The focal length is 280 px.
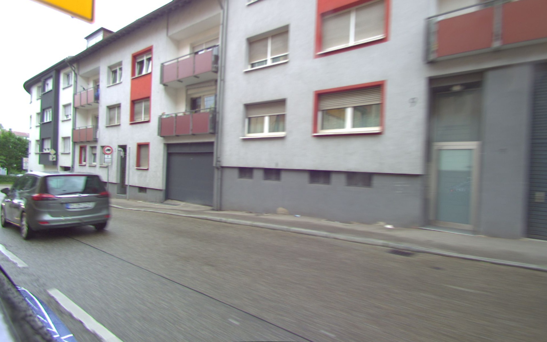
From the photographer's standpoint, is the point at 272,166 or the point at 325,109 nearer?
the point at 325,109

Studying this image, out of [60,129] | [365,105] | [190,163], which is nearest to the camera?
[365,105]

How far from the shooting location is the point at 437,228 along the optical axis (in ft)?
26.7

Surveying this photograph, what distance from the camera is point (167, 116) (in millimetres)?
15842

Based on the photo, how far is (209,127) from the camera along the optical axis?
1289 cm

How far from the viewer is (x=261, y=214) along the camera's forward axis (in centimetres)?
1138

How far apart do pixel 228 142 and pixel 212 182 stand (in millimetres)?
2234

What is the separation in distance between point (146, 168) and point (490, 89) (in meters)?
16.4

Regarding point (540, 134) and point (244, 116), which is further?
point (244, 116)

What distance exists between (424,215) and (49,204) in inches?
358

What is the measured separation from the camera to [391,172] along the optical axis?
27.1ft

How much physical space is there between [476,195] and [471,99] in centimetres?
257

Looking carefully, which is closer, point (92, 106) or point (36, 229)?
point (36, 229)

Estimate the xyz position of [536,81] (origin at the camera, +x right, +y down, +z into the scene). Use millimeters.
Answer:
(6083, -1950, 6468)

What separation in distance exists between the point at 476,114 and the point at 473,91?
0.66m

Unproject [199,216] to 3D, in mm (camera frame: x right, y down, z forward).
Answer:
(-2750, 1776, 11198)

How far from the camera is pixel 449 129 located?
8085mm

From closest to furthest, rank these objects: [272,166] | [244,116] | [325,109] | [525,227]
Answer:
[525,227] → [325,109] → [272,166] → [244,116]

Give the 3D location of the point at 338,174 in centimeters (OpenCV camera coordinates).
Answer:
(227, 15, 936)

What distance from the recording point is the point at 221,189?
42.0ft

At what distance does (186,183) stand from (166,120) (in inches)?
135

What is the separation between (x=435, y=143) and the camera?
8327mm

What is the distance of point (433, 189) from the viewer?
27.3 feet
